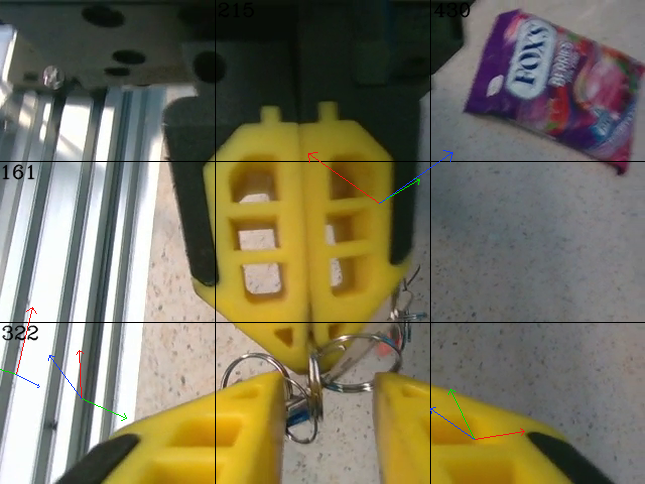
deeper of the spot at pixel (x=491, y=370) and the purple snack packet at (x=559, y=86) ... the purple snack packet at (x=559, y=86)
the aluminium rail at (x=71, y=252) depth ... 29cm
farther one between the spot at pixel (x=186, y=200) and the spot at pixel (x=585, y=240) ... the spot at pixel (x=585, y=240)
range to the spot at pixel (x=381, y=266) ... 9cm
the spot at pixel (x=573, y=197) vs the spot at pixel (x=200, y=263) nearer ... the spot at pixel (x=200, y=263)
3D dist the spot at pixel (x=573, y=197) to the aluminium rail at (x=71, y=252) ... 43cm
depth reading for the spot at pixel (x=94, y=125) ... 32cm
